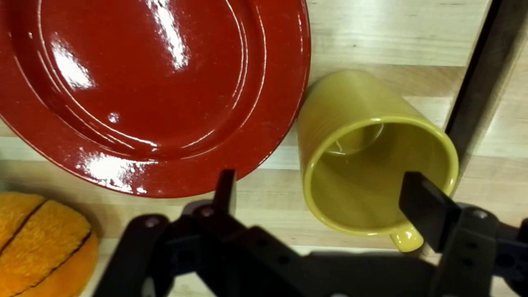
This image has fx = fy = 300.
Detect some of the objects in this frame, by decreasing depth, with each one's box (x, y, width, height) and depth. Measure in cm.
yellow mug: [297, 71, 161, 181]; 26.8 cm
orange plush toy: [0, 192, 98, 105]; 26.2 cm
red plate: [0, 0, 310, 198]; 26.1 cm

